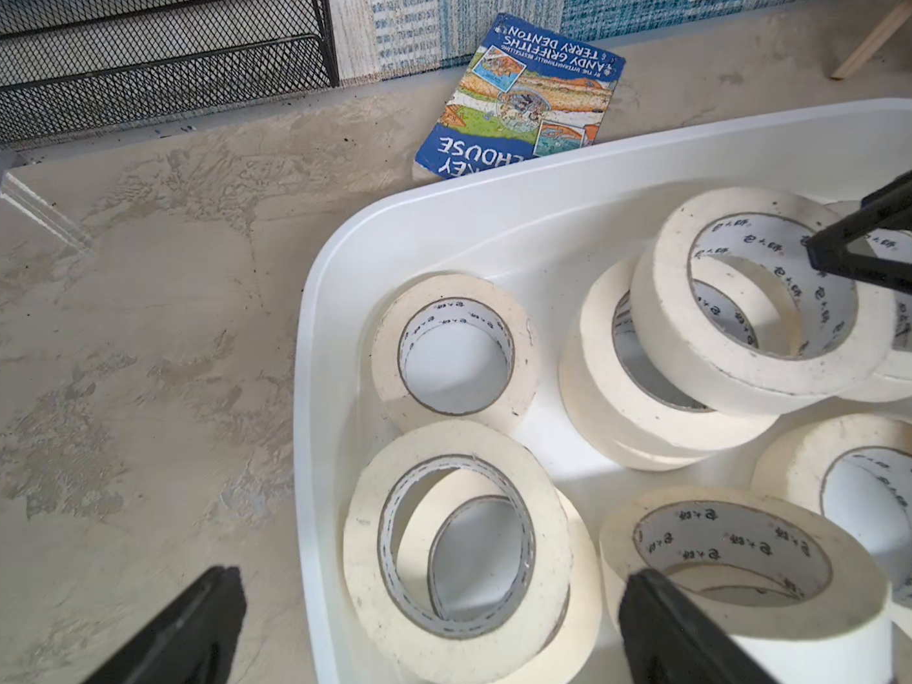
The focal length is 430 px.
> Would the lens need a longer focus distance for the cream masking-tape roll at pixel (462, 655) than for the book?
(1) no
(2) yes
1
> Once the picture is rotated 180 degrees, which would have the larger top-origin y pixel value, the book or the cream masking-tape roll at pixel (462, 655)?
(1) the book
(2) the cream masking-tape roll
1
> Compared with the book, does the cream masking-tape roll at pixel (462, 655) have more room between it and the photo's bottom edge?
(1) no
(2) yes
1
> Suppose the art tape roll at pixel (909, 523) stays put and the cream masking-tape roll at pixel (462, 655) gets nudged toward it. Seen from the camera, does the cream masking-tape roll at pixel (462, 655) slide right or left?
(1) right
(2) left
1
> Is a leftward move in the image the correct choice for getting from the book to the art tape roll at pixel (909, 523)?
(1) no
(2) yes
1
> Suppose the book and the cream masking-tape roll at pixel (462, 655) were aligned directly in front of the lens, one behind the other. Which would hide the other, the book or the cream masking-tape roll at pixel (462, 655)?
(1) the cream masking-tape roll
(2) the book
1
